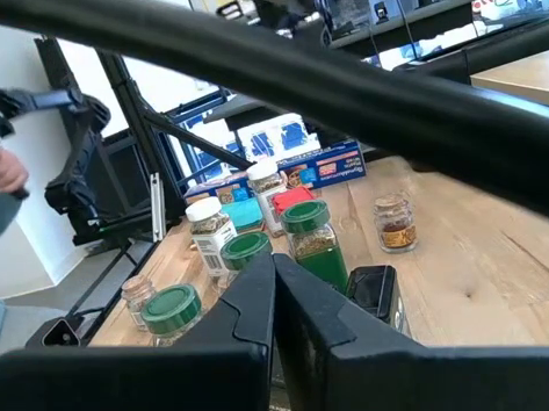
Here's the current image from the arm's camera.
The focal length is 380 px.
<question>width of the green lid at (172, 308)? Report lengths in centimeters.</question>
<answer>Something like 4 cm.</answer>
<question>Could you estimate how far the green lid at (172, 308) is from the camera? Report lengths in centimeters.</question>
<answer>I'd estimate 28 cm.</answer>
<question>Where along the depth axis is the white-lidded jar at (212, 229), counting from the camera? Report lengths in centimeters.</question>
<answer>The depth is 50 cm.</answer>
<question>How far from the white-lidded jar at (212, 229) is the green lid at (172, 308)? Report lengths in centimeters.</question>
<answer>Around 23 cm, point to point.</answer>
